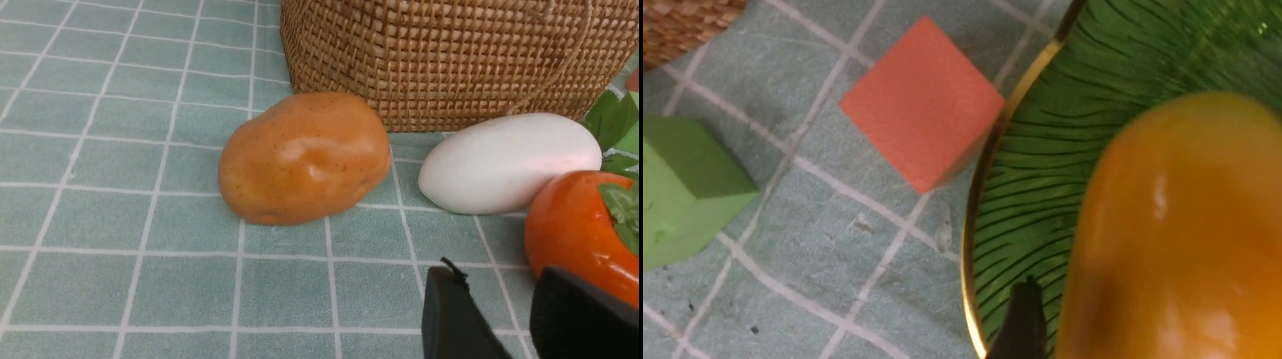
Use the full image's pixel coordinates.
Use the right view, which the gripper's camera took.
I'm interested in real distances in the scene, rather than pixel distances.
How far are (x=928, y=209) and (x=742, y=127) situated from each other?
7.4 centimetres

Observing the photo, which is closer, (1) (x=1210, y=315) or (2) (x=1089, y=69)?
(1) (x=1210, y=315)

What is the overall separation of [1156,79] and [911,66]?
0.076 meters

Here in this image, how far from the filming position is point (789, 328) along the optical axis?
203 mm

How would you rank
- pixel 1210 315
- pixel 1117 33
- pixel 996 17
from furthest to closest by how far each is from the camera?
pixel 996 17 > pixel 1117 33 > pixel 1210 315

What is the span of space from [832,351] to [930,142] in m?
0.094

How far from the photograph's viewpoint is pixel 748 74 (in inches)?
7.95

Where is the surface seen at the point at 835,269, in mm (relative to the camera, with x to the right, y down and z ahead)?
(-46, 32, 200)

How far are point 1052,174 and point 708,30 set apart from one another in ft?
0.418

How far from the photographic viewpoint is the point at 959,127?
0.156m

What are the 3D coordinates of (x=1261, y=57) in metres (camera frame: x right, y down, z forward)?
(0.095, -0.039, 0.172)

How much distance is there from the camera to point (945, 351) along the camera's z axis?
0.196 meters

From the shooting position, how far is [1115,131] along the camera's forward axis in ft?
0.565

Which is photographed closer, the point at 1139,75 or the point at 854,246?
the point at 1139,75

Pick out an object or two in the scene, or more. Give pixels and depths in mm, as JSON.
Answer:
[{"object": "green plate", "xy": [1129, 35], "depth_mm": 157}, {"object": "green cube", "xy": [655, 193], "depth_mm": 169}, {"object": "orange-yellow mango", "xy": [1196, 247], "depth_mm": 119}, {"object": "orange cube", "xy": [922, 102], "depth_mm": 157}]

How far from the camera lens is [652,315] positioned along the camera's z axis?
8.31 inches

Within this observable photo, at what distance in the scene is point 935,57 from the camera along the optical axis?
0.513 ft

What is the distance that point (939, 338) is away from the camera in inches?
7.71
